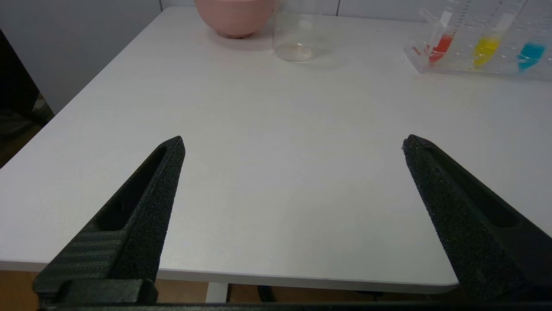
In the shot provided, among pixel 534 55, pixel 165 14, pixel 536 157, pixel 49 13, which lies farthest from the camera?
pixel 49 13

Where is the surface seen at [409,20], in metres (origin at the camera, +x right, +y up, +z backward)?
(0.310, 0.300, -0.625)

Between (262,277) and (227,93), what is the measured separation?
9.93 inches

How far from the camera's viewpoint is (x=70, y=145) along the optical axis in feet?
0.986

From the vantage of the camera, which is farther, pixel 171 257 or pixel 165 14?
pixel 165 14

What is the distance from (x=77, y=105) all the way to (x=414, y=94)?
457mm

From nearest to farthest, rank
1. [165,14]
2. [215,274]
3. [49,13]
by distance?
1. [215,274]
2. [165,14]
3. [49,13]

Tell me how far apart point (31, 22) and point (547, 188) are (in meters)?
1.018

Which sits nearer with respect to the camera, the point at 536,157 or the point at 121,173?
the point at 121,173

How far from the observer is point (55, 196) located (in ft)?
0.829

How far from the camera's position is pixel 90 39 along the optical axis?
70.0cm

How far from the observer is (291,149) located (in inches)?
12.10

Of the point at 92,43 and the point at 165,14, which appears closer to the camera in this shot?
the point at 165,14

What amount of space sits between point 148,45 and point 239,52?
159mm

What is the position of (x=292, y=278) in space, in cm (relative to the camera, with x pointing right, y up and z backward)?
(1.4, -9.4, -20.8)

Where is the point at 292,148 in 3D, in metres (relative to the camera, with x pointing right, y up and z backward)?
(0.021, 0.006, -0.310)

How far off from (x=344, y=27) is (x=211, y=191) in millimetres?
470

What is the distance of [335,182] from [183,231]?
14.9cm

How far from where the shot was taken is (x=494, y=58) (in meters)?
0.449

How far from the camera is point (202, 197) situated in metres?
0.257

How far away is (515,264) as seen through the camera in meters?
0.064

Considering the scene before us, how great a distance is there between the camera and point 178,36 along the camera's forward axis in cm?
50.6

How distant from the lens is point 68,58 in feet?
2.430
